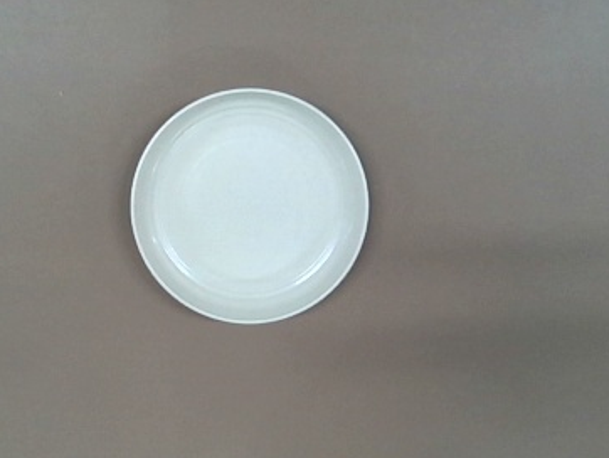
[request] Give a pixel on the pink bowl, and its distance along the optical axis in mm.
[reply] not in this picture
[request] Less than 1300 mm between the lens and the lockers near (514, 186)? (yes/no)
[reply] no lockers in view
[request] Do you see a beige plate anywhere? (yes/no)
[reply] yes
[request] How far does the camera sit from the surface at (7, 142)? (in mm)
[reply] 536 mm
